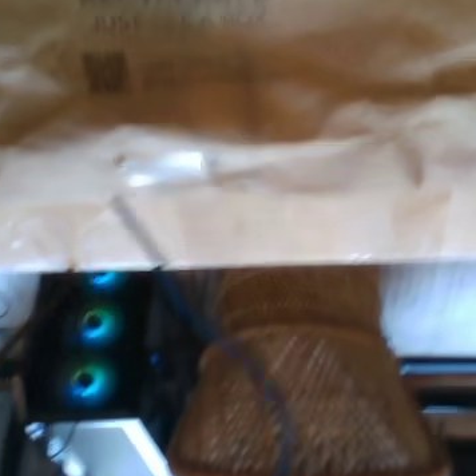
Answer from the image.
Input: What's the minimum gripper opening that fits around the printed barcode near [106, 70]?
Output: 2.3cm
